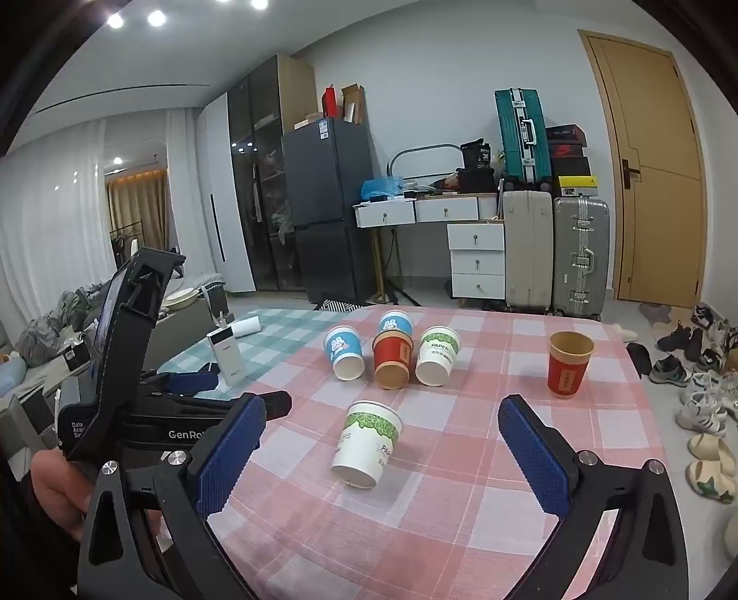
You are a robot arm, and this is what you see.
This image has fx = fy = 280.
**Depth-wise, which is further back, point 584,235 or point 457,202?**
point 457,202

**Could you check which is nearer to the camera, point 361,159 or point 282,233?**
point 361,159

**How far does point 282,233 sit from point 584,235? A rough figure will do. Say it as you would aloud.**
two hundred thirty-four centimetres

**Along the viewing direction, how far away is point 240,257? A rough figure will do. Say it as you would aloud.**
two hundred sixty-three centimetres

